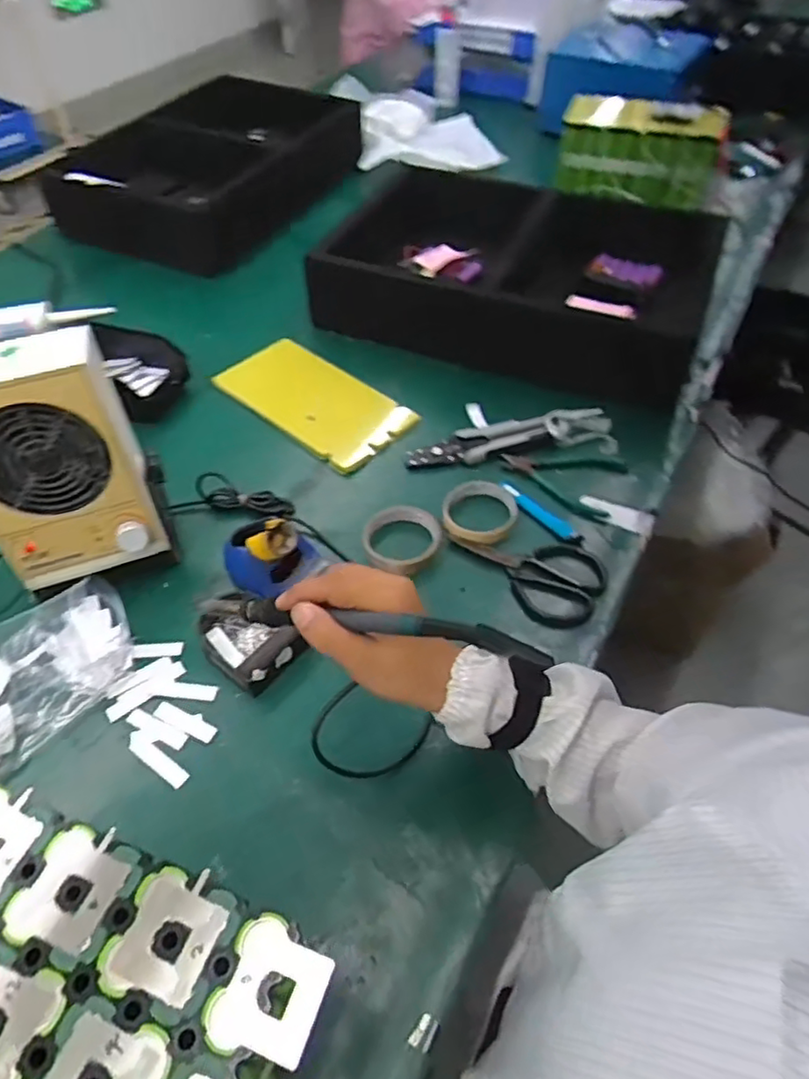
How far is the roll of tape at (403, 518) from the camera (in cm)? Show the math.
Edge pixels: (361, 541), (443, 541)
Actual size ≈ 9.3 cm
Apparent size = 443 − 361 = 82 px
Focal length ≈ 640 px
Distance = focal length × actual size ÷ apparent size = 640 × 9.3 ÷ 82 = 72.6 cm
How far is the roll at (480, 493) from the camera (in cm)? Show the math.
Edge pixels: (441, 513), (519, 513)
Actual size ≈ 9.2 cm
Apparent size = 519 − 441 = 78 px
Distance = focal length × actual size ÷ apparent size = 640 × 9.2 ÷ 78 = 75.5 cm
